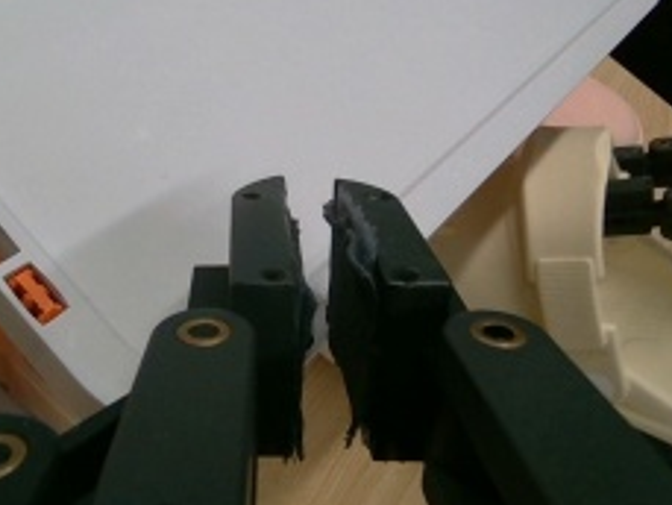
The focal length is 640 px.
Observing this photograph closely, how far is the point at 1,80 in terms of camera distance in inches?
4.25

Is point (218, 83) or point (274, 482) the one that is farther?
point (274, 482)

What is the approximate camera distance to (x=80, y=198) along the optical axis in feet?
0.341

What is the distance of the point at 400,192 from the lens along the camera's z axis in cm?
13.5

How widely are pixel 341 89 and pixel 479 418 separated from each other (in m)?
0.093

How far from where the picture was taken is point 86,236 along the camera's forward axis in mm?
101

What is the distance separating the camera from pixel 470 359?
0.073 m

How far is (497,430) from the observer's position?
0.213 ft

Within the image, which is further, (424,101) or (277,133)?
(424,101)

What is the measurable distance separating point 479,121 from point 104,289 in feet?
0.326

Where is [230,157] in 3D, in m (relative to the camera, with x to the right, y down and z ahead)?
(-0.021, -0.019, 0.122)

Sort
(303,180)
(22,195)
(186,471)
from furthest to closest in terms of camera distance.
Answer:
(303,180) → (22,195) → (186,471)

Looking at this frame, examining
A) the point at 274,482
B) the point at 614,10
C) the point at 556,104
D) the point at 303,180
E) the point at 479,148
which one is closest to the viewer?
the point at 303,180

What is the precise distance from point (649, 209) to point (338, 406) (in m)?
0.152

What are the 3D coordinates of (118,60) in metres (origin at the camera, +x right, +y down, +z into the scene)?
(-0.044, -0.039, 0.122)

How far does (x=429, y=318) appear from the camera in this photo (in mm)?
81

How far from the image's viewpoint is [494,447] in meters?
0.065

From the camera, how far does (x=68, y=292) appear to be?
93 millimetres

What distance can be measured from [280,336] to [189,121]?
0.060m

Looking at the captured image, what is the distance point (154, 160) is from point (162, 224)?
0.014 m

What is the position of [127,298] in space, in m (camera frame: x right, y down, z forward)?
(-0.034, 0.007, 0.099)

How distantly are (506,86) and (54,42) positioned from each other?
4.34 inches

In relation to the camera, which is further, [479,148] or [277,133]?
[479,148]
